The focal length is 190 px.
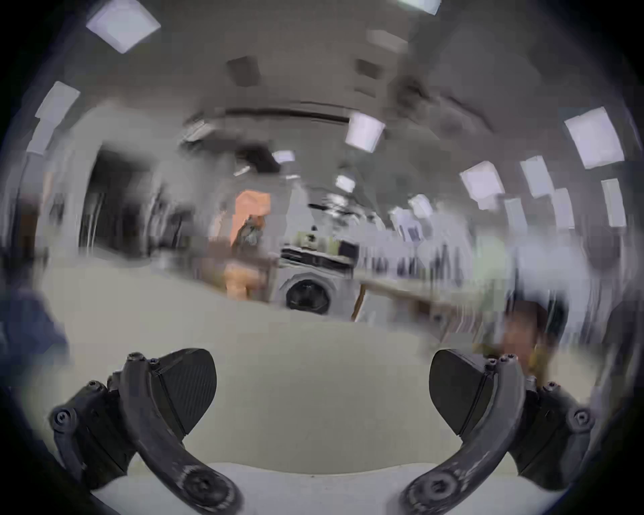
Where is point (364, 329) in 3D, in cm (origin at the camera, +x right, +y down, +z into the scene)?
(23.2, 39.2, 97.8)

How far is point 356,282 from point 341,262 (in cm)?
20.2

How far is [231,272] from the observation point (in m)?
1.659

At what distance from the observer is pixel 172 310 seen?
0.478m

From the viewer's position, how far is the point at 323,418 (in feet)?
1.040

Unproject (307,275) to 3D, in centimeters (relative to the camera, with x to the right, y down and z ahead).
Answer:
(-11.0, 13.5, 143.9)

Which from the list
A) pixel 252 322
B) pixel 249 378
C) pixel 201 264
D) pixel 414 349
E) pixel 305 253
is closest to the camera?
pixel 249 378

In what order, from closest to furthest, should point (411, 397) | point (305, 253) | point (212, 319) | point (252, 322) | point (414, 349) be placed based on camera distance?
1. point (411, 397)
2. point (212, 319)
3. point (252, 322)
4. point (414, 349)
5. point (305, 253)

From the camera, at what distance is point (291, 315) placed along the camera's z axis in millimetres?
860

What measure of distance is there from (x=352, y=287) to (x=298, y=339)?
87.4 centimetres

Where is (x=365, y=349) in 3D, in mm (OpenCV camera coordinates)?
(187, 390, 740)

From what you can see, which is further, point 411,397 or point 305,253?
point 305,253

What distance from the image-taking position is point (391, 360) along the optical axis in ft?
2.272

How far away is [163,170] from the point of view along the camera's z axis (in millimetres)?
3213

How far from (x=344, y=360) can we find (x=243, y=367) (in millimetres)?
351

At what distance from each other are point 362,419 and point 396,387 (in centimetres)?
22.9

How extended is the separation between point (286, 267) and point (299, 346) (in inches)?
34.73

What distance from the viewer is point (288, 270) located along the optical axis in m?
1.435

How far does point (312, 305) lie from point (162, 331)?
1.199 metres

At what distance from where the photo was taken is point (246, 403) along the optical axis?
0.953 ft

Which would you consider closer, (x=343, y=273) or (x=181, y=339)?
(x=181, y=339)

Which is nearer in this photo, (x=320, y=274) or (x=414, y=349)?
(x=414, y=349)

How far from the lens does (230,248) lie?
152.3cm
